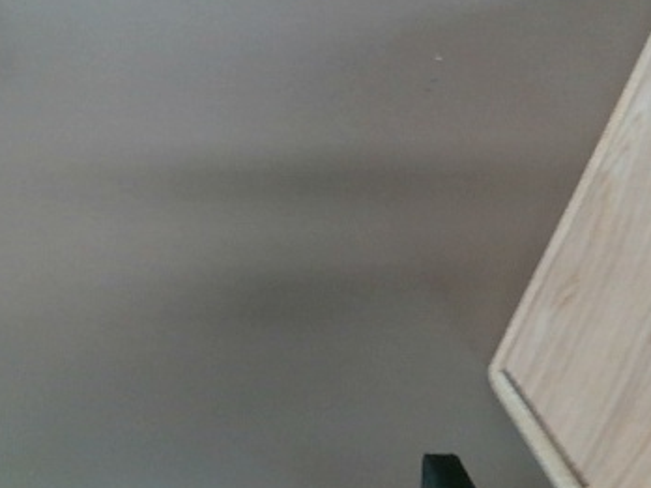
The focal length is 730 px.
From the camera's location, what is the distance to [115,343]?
1.777 ft

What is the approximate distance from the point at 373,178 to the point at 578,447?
0.711 feet

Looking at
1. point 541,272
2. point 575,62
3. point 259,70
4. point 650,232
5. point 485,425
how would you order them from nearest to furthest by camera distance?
1. point 650,232
2. point 259,70
3. point 575,62
4. point 541,272
5. point 485,425

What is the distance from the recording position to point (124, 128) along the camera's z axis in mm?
488

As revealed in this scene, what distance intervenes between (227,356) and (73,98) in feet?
0.736

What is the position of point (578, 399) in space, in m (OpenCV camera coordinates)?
(0.155, 0.095, 0.472)

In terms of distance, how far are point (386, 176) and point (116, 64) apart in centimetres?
20.5

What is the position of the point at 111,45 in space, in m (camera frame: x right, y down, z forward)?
(-0.144, -0.133, 0.468)

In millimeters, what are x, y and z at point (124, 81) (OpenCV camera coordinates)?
(-137, -111, 477)

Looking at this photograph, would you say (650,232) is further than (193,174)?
No

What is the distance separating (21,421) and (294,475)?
0.222 m

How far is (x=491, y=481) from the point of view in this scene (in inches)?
25.03

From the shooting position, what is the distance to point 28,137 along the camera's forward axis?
48.0 centimetres

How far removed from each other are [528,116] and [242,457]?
0.344m

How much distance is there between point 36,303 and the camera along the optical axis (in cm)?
52.2

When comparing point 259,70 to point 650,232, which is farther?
point 259,70

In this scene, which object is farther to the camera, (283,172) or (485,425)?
(485,425)

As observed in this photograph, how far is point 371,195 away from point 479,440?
23.4 centimetres

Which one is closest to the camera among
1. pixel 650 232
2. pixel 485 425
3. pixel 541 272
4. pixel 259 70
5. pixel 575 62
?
pixel 650 232

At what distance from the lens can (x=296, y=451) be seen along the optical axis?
23.54 inches

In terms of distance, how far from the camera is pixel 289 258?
0.539 m

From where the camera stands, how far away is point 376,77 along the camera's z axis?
19.79 inches

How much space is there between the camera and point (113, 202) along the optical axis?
0.505 meters
